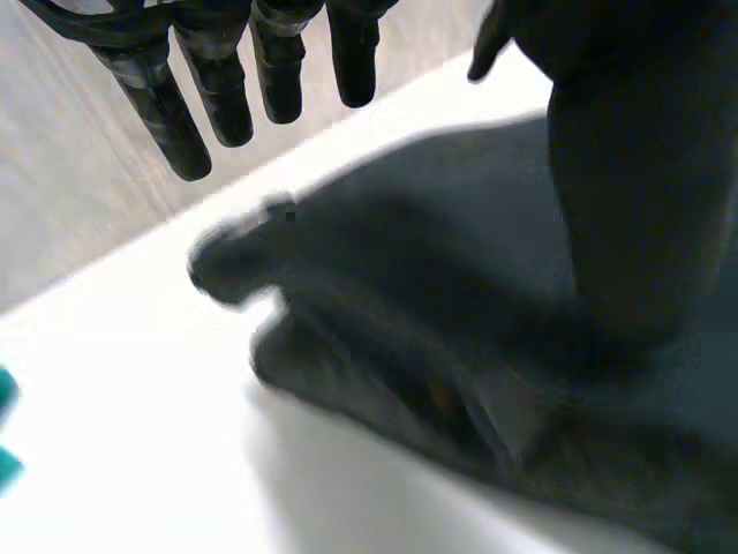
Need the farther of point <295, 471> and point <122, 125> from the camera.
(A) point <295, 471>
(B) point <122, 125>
(B) point <122, 125>
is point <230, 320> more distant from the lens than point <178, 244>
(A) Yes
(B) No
(B) No
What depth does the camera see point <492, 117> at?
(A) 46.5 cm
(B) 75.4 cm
(A) 46.5 cm
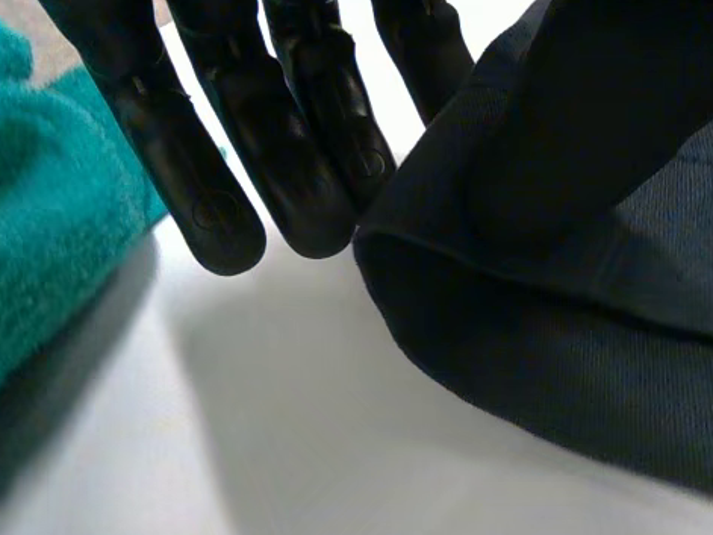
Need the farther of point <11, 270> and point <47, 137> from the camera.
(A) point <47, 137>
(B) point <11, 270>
(A) point <47, 137>
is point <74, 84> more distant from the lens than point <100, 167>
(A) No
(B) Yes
(B) Yes
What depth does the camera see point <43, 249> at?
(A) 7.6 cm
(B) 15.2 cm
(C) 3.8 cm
(B) 15.2 cm
